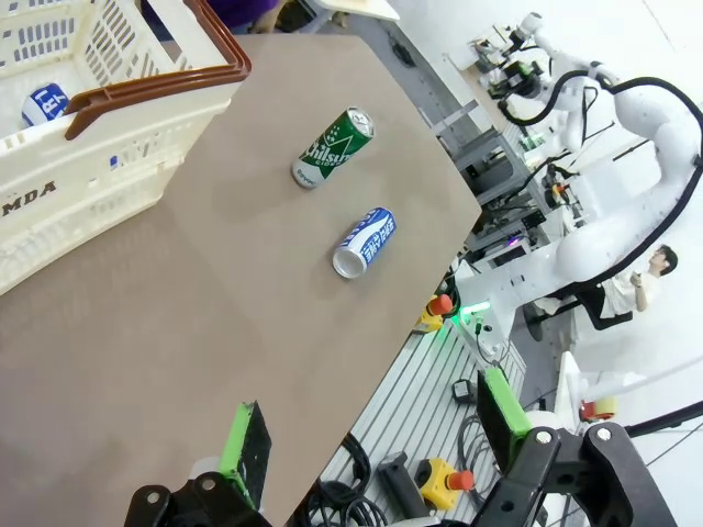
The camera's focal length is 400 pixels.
Prompt: Looking from the bottom of the picture upward, is the green can located at x=353, y=129 seen later than the blue can located at x=367, y=238?
[A] yes
[B] no
Response: [A]

Prompt: To put the basket located at x=79, y=172 dead centre, is aiming the camera a bit more to the right the correct fix?
[A] yes
[B] no
Response: [B]

Prompt: Would a gripper nudging the basket located at x=79, y=172 straight to the image's closest side edge push it left or right?
[A] right
[B] left
Response: [B]

